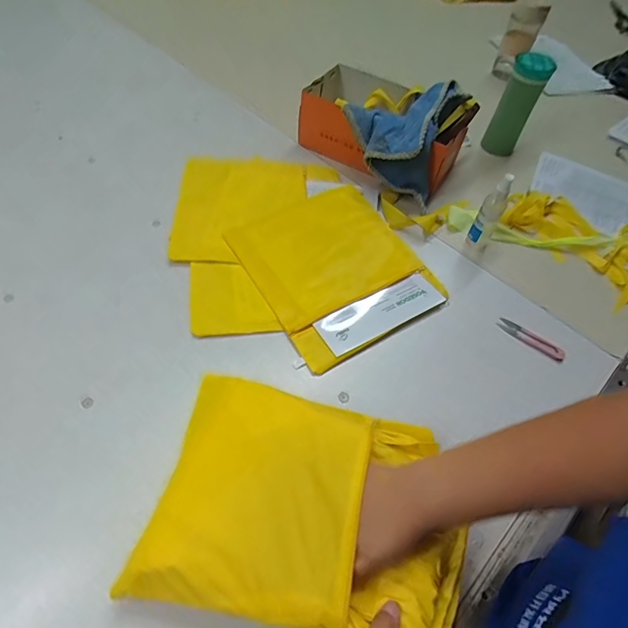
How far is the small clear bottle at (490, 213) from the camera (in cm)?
72.4
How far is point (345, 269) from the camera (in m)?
0.673
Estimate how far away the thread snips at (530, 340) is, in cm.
65.9
